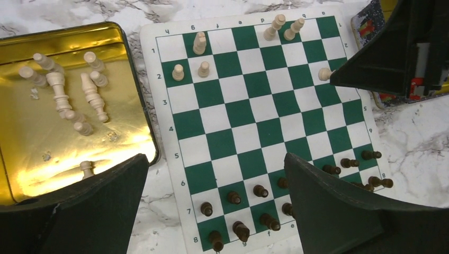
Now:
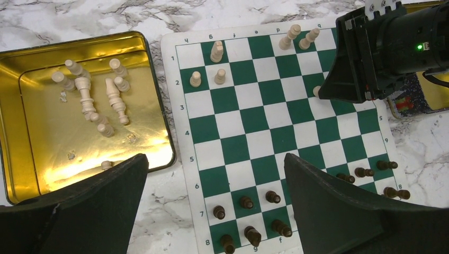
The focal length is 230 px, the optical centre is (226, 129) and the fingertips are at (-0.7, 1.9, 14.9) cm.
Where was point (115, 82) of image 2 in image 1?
[91, 77]
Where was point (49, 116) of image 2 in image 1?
[19, 115]
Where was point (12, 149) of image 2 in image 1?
out of view
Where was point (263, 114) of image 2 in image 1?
[249, 107]
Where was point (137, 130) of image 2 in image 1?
[118, 127]
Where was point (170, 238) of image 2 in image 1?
[157, 238]
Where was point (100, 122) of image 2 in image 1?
[77, 120]
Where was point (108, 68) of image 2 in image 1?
[84, 62]
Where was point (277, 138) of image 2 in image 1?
[263, 132]
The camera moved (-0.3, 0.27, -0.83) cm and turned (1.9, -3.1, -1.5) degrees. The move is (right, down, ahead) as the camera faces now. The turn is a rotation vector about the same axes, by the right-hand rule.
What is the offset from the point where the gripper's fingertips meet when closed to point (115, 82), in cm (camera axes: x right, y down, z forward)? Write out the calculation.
In image 1: (91, 77)
Lens distortion: small
Without the rotation = (91, 77) rotated by (-1.9, 3.1, 1.5) degrees = (109, 83)
Parallax in x = 109 - 115 = -6 px, too small to triangulate
Depth by eye ≈ 28.9 cm
Right of the camera ≈ -14.1 cm
Down from the camera ≈ -6.0 cm
From the fingertips = (right, down, depth) - fingertips = (-14.1, -6.0, 28.9) - (-0.7, 1.9, 14.9) = (-13.4, -7.9, 14.0) cm
Would closing now pinch that exact spot? no
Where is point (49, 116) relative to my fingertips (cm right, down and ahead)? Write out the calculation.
In image 1: (19, 115)
Lens distortion: small
Without the rotation = (19, 115) rotated by (-1.9, 3.1, 1.5) degrees = (41, 118)
Parallax in x = 41 - 49 = -8 px, too small to triangulate
Depth by eye ≈ 29.3 cm
Right of the camera ≈ -22.9 cm
Down from the camera ≈ -1.7 cm
From the fingertips = (right, down, depth) - fingertips = (-22.9, -1.7, 29.3) - (-0.7, 1.9, 14.9) = (-22.2, -3.6, 14.4) cm
Would closing now pinch that exact spot? no
